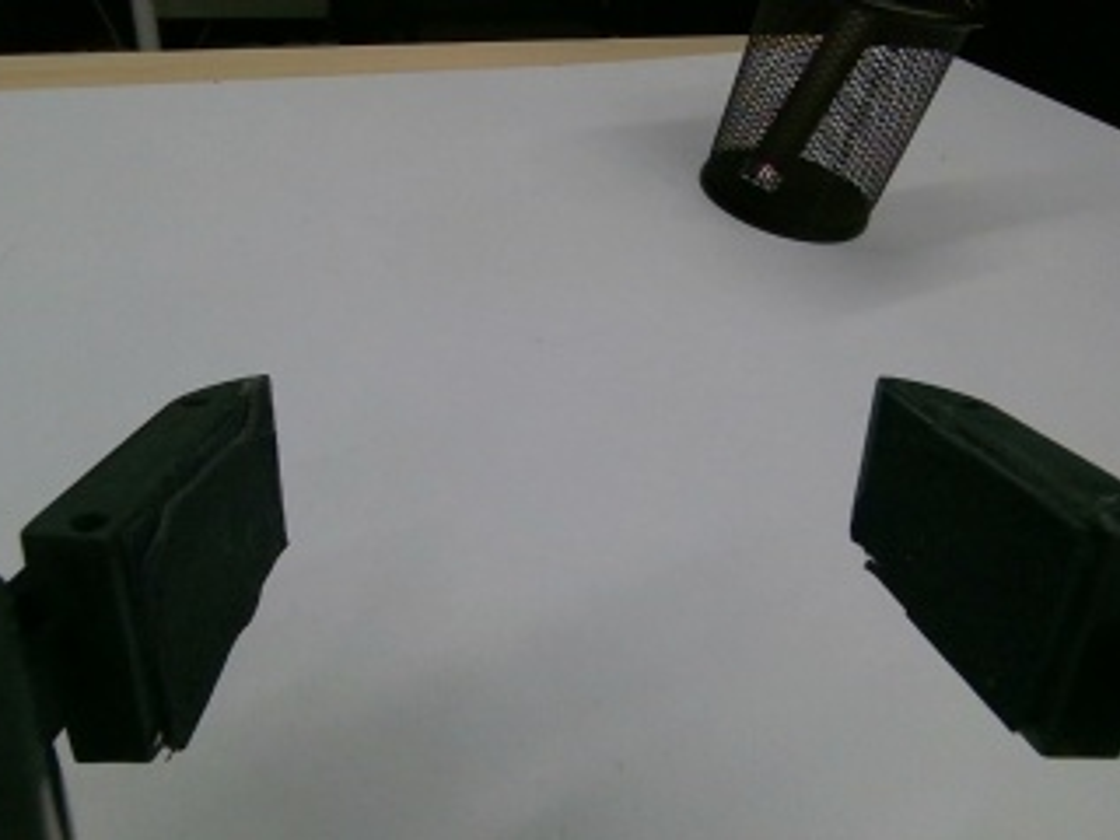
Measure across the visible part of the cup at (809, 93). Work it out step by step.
Physical size ≈ 7.8 cm
Edge pixels: (740, 69), (915, 130)
Size in pixels = √((915 − 740)² + (130 − 69)²) = 185 px
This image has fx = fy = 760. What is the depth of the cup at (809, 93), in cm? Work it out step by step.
Depth = focal length × physical size / size in pixels = 760 × 7.8 / 185 = 32.0 cm
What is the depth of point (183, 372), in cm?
22.0
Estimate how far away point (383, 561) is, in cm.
18.5
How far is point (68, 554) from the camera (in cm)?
6.7
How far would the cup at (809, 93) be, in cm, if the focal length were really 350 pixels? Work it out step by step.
Depth = focal length × physical size / size in pixels = 350 × 7.8 / 185 = 14.8 cm
